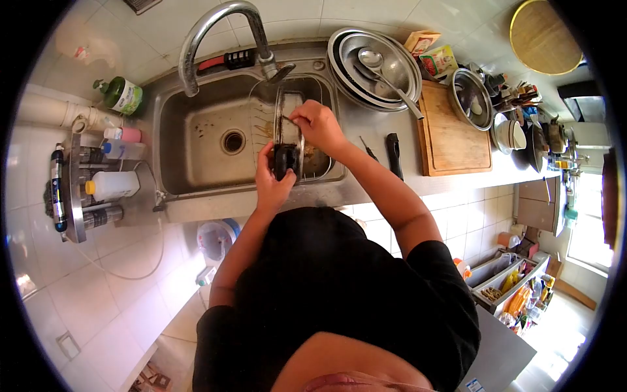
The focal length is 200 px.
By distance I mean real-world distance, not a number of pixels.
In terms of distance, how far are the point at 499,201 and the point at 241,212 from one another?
2.663 metres

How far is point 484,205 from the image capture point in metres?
1.568

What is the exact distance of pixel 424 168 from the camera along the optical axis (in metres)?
0.572

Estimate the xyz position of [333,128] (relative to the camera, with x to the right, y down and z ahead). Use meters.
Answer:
(0.039, -0.125, 0.323)

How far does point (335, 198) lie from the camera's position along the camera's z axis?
595mm

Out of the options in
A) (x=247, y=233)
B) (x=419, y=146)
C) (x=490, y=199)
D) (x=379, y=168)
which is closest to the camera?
(x=379, y=168)

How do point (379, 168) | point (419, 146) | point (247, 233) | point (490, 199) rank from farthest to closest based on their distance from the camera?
point (490, 199), point (419, 146), point (247, 233), point (379, 168)

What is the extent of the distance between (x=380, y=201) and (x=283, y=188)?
0.180 meters

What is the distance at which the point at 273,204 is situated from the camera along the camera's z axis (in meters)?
0.366

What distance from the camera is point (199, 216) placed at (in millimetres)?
575

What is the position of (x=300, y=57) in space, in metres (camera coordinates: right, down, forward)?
(-0.032, -0.462, 0.520)

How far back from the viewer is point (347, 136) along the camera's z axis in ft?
1.855

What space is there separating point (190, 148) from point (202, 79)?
33.7cm

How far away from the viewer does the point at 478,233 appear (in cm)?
157.6

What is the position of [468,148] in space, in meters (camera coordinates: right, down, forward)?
(0.595, -0.201, 0.552)

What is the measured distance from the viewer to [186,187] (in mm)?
719

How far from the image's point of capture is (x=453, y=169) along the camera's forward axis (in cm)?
56.6

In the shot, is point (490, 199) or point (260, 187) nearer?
point (260, 187)

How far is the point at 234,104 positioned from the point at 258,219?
2.105ft

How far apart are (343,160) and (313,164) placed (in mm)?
303

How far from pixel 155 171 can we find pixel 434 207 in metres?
1.881

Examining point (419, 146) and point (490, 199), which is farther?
point (490, 199)
